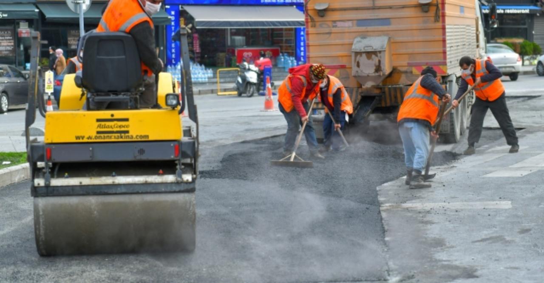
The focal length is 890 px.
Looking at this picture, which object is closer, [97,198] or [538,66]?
[97,198]

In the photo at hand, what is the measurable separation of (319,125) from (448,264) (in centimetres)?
823

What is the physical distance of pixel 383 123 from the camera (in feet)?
52.2

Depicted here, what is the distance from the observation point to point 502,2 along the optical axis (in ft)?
136

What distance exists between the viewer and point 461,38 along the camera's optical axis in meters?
15.2

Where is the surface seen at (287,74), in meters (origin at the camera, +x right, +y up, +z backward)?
(0.57, 2.53, -33.38)

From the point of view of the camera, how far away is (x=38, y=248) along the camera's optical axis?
692cm

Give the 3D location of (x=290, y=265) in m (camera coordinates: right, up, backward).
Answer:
(0.14, -0.94, -6.68)

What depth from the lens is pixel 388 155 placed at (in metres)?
12.9

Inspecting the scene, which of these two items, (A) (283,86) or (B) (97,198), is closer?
(B) (97,198)

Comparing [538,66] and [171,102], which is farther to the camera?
[538,66]

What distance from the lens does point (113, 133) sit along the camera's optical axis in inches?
266

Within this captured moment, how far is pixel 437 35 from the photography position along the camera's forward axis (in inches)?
530

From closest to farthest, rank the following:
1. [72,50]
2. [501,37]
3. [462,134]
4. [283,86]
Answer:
[283,86]
[462,134]
[72,50]
[501,37]

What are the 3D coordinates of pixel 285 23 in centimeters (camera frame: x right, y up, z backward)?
(50, 428, -3222)

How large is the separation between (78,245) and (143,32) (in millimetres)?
1737

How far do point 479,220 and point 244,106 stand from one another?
578 inches

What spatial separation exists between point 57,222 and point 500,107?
804 cm

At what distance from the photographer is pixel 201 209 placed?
29.1ft

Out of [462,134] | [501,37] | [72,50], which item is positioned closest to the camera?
[462,134]

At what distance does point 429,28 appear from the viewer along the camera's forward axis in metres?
13.5

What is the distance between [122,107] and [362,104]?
774 cm

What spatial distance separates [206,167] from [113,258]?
488 centimetres
